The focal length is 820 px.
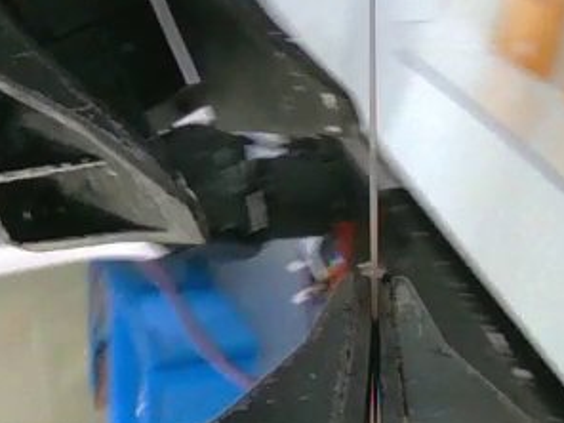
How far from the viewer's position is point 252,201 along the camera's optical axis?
0.56 meters

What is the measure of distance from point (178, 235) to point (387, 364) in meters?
0.12

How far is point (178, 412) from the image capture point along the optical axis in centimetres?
78.6

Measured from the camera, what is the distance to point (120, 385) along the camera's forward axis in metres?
0.86

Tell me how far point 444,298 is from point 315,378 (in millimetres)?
417

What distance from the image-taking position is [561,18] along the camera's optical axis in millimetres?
389

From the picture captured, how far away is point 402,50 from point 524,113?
5.42 inches

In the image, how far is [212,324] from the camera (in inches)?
32.11

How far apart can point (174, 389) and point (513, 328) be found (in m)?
0.41

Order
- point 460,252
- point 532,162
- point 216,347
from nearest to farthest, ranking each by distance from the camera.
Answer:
point 532,162 → point 460,252 → point 216,347

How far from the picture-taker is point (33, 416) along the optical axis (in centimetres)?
107.8

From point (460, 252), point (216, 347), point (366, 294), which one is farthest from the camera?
point (216, 347)

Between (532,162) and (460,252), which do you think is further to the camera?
(460,252)

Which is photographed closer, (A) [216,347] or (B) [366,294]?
(B) [366,294]

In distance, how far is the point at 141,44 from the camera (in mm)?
281

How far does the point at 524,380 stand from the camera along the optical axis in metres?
0.43

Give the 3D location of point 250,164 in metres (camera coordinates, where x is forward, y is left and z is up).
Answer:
(0.571, 0.019, 0.032)

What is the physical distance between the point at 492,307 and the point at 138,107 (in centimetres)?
26.0

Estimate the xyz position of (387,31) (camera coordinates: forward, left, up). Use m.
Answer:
(0.555, -0.074, 0.123)

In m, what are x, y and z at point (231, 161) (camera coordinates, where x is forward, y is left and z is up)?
(0.558, 0.032, 0.034)

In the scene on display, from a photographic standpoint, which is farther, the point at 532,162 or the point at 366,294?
the point at 532,162

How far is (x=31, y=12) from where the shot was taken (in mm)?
260

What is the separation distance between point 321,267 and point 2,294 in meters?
0.45
